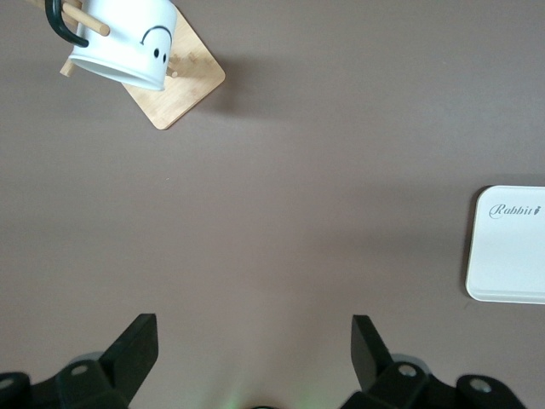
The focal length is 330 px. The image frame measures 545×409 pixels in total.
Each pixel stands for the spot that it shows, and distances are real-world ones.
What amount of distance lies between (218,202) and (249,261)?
130 millimetres

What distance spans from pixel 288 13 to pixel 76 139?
1.498 feet

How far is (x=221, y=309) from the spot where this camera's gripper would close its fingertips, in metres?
0.537

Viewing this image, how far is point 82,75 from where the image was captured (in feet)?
1.987

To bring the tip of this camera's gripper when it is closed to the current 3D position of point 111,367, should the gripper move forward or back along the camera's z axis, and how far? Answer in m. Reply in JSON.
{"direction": "back", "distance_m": 0.051}

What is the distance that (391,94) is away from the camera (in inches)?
22.65

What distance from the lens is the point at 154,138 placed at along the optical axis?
24.31 inches

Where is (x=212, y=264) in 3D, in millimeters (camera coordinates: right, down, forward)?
(-125, 112, 655)

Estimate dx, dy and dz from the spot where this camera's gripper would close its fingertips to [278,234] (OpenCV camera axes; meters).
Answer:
(0.016, -0.011, 0.471)

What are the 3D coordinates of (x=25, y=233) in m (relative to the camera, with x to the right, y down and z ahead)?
(-0.513, 0.053, 0.671)

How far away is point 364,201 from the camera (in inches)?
24.12

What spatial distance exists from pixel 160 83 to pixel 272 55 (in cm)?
28.7

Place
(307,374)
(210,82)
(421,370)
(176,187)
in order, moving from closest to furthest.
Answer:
(421,370), (210,82), (176,187), (307,374)

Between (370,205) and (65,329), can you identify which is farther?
(65,329)

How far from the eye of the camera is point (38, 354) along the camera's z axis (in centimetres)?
72.0

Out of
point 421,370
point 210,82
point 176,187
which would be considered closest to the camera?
point 421,370

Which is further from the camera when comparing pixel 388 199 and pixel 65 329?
pixel 65 329

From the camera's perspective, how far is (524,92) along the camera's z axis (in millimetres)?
560

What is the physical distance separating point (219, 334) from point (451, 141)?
0.583m

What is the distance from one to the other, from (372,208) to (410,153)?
119 millimetres

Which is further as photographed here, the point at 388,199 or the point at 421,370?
the point at 388,199

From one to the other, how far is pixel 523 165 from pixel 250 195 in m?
0.492

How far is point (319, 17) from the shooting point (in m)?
0.561

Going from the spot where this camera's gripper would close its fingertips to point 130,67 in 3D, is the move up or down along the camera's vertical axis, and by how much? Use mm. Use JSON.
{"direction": "up", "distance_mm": 199}

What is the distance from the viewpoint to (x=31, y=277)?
2.256ft

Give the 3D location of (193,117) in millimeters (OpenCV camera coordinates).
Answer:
(-150, -167, 605)

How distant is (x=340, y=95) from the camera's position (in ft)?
1.907
